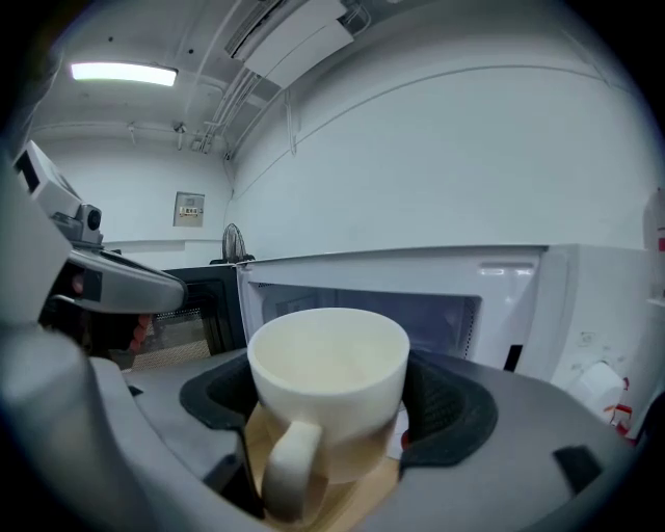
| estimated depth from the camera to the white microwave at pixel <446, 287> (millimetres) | 85 |
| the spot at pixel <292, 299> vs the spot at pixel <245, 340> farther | spot at pixel <292, 299> |
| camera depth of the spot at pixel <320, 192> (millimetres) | 1029 |
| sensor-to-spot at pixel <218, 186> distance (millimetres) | 2033 |
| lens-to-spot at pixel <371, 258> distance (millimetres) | 109 |
